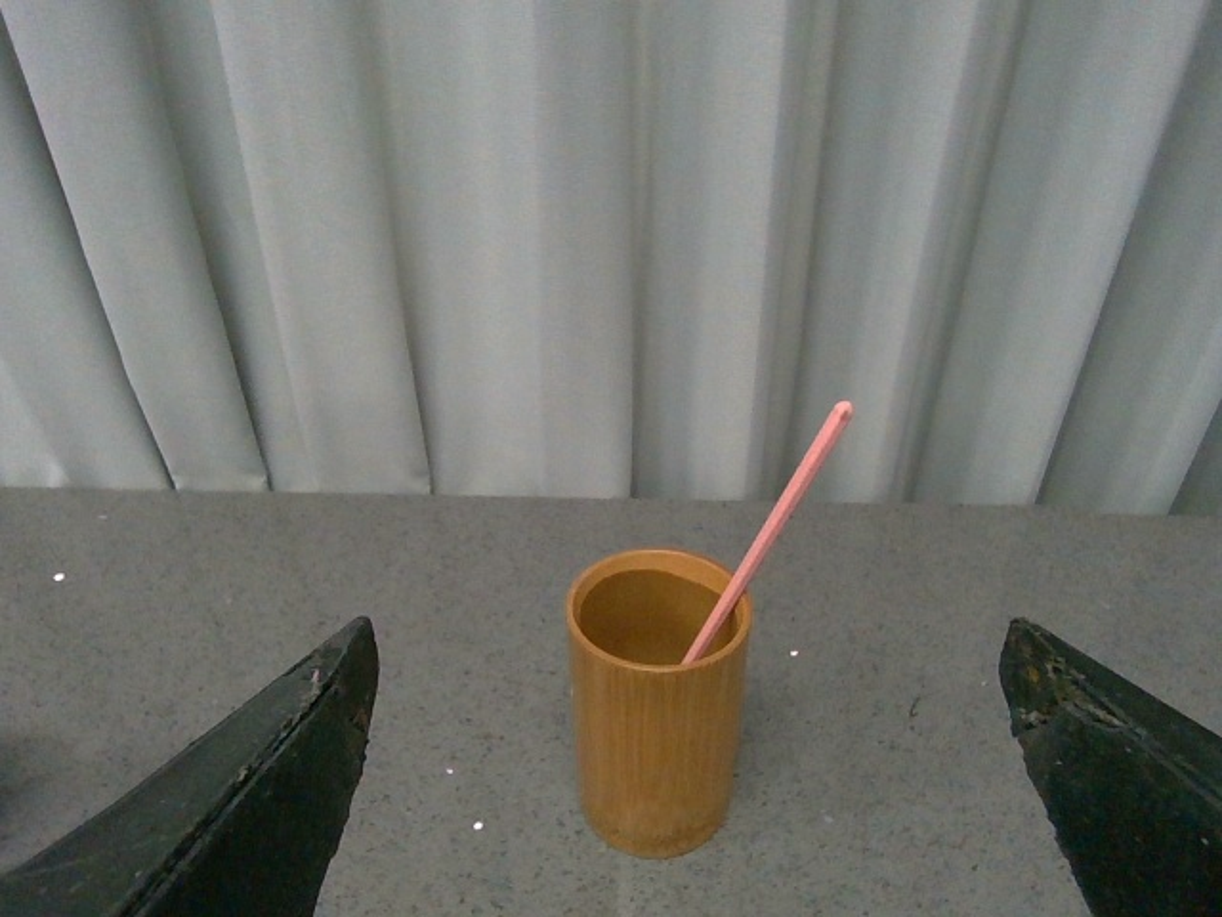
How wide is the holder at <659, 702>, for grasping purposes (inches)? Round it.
3 inches, roughly.
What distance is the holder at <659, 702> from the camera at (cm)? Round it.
Close to 32 centimetres.
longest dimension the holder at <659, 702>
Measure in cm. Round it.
I'd guess 15 centimetres.
